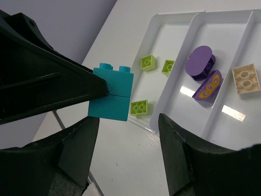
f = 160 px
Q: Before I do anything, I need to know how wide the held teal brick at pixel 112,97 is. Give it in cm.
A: About 1.8 cm.
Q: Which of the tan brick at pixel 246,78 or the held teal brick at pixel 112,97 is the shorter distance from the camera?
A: The held teal brick.
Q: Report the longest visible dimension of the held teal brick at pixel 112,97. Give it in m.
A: About 0.031 m.
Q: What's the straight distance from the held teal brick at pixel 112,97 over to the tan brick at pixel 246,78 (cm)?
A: About 24.0 cm.
